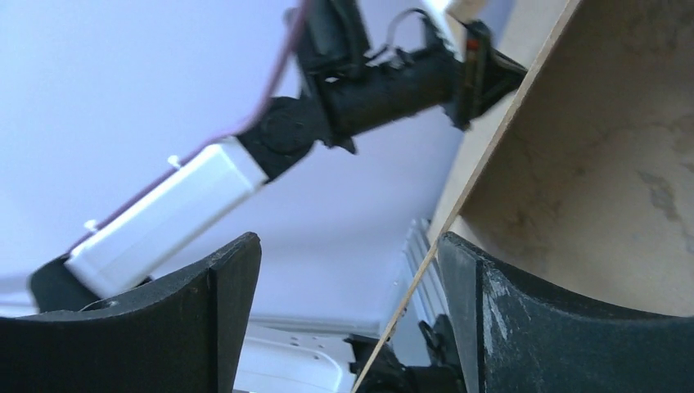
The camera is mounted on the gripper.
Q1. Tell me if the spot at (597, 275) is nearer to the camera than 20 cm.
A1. No.

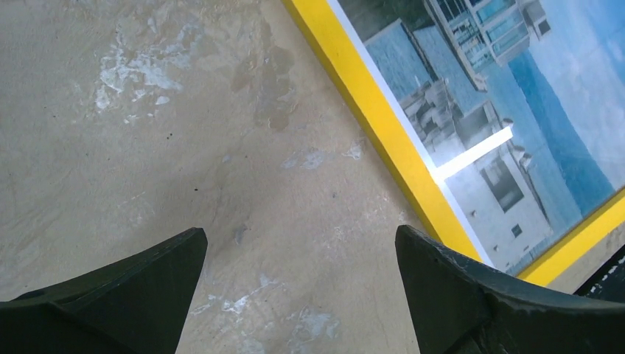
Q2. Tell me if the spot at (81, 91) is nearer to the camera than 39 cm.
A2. Yes.

